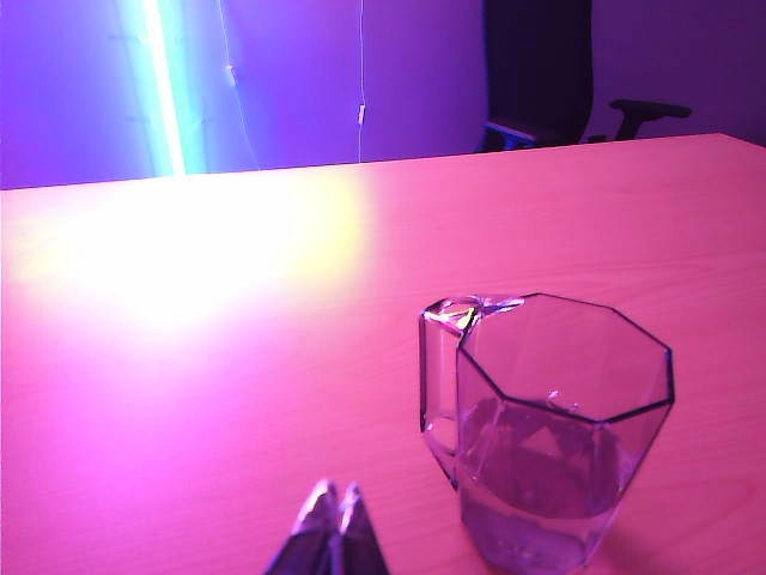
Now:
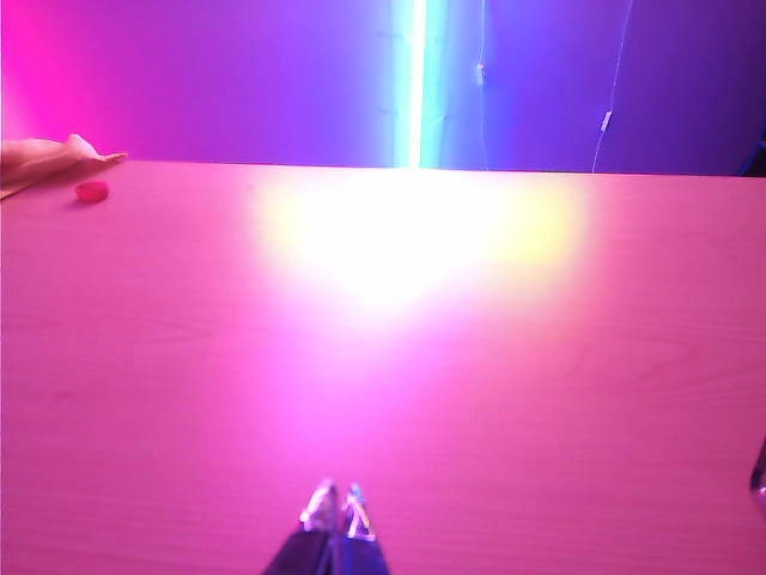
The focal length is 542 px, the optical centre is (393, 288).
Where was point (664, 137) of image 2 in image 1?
[414, 124]
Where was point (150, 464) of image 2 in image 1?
out of view
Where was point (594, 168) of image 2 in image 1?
[360, 157]
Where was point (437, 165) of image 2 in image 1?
[205, 170]
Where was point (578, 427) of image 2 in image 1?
[292, 409]
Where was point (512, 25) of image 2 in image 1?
[254, 24]
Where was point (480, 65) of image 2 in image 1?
[229, 65]
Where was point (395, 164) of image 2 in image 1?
[157, 174]
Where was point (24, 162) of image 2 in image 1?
out of view
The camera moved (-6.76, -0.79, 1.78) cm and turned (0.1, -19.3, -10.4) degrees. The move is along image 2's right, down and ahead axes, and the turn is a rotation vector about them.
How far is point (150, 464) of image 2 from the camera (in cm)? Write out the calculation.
Same point in image 1: out of view, so can't triangulate
Estimated depth ≈ 28.6 cm
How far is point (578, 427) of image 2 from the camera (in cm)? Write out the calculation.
Same point in image 1: (292, 409)
Lens distortion: small
Without the rotation = (292, 409) rotated by (-0.1, 19.3, 10.4) degrees = (455, 405)
Parallax in x = 455 − 578 = -123 px
Pixels from centre = 455 − 393 = 62 px
Depth = (focal length × move right − pixels from centre × move ahead) / parallax = (542 × (-6.76) − 62 × 1.78) / (-123) = (-3663.92 − 110.36) / (-123) = -3774.28 / (-123) = 30.7 cm
